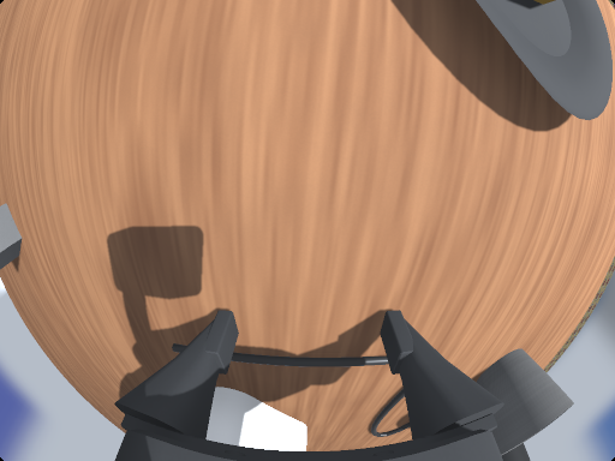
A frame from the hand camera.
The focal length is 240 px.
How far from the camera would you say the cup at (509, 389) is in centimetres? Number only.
10.2
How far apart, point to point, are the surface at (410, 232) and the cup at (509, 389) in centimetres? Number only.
16.4
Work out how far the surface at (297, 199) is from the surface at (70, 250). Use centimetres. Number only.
14.7
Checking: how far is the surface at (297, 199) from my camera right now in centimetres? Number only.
8.3
